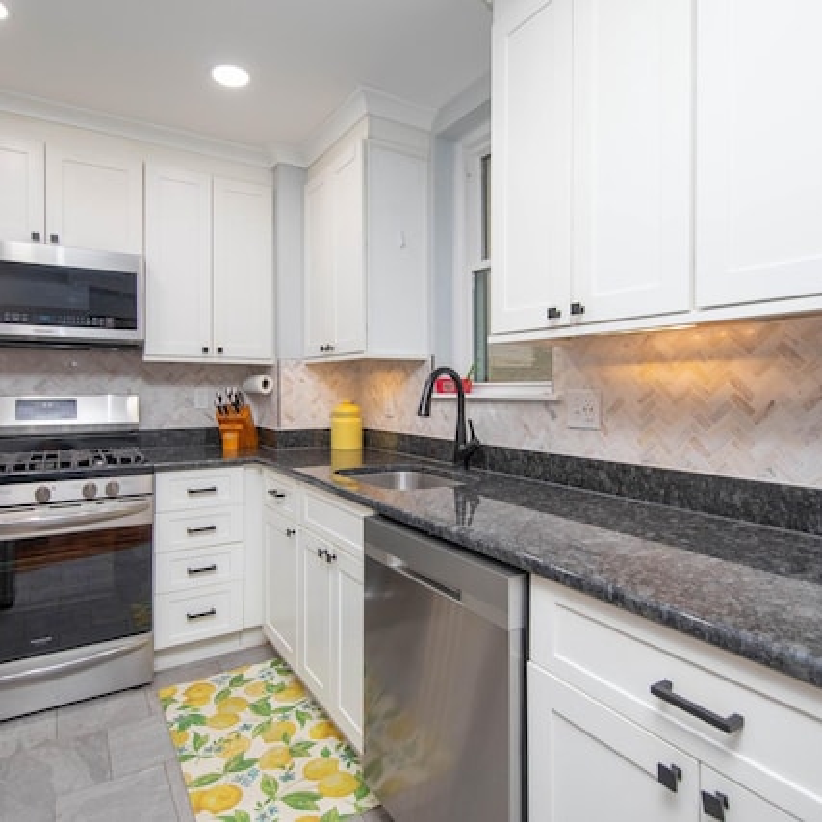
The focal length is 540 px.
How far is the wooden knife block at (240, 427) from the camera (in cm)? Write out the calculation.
Edges: (243, 405), (243, 451)
Real span ≈ 25.1 cm
Apparent span = 451 - 405 = 46 px
Depth = focal length · real span / apparent span = 540 · 25.1 / 46 = 294.7 cm
